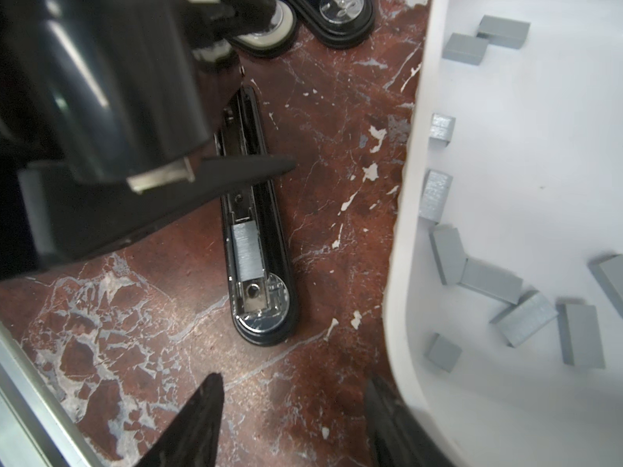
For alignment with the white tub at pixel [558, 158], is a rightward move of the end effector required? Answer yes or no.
Yes
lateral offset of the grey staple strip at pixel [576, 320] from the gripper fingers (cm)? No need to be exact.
I'd say 14cm to the right.
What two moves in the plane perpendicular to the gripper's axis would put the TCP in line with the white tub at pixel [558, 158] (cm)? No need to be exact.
Go 15cm to the right and 6cm up.
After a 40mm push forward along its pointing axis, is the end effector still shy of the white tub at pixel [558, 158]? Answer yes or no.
Yes
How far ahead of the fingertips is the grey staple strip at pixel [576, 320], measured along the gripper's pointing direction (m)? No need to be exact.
0.03m or so.
